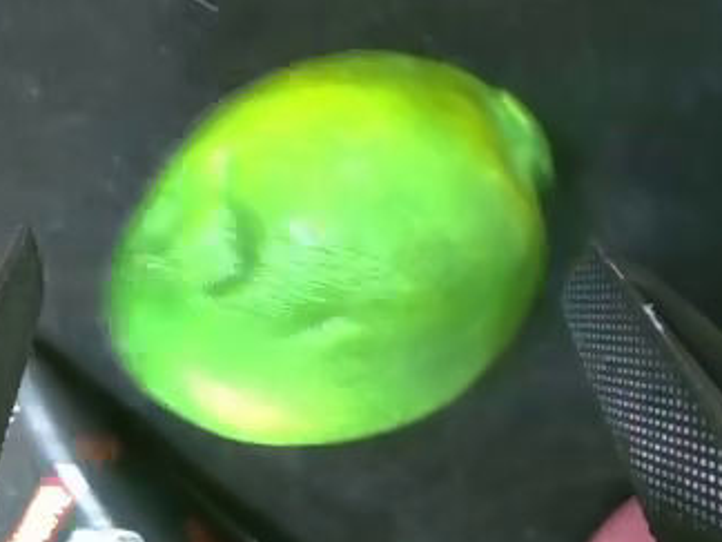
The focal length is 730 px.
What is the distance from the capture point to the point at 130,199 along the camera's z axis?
0.16 meters

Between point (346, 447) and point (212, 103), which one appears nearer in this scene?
point (212, 103)

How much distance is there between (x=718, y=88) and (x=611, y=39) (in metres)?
0.02

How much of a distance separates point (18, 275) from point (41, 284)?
12mm

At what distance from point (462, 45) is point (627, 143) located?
3.9 centimetres

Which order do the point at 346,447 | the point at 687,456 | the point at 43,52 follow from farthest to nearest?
the point at 346,447, the point at 43,52, the point at 687,456

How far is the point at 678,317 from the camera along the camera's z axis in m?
0.11

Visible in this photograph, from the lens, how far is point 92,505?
0.540 feet

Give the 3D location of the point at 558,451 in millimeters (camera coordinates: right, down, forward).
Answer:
(47, 44, 184)

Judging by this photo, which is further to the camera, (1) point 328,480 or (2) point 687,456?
(1) point 328,480

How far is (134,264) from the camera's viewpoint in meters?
0.12

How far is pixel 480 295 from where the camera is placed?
0.11 m

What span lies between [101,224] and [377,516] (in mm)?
105

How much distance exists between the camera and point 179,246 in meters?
0.11

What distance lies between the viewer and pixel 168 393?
12.2cm

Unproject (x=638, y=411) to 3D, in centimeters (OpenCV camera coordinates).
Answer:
(3.9, 2.0, 11.0)

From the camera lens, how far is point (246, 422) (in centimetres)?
11.9

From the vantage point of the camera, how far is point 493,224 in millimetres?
106

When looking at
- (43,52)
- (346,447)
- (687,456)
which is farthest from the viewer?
(346,447)

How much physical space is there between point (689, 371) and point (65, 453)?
13.6 centimetres

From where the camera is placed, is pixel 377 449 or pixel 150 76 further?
pixel 377 449

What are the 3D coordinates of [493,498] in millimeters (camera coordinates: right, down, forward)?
(33, 58, 190)

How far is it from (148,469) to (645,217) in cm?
12.8
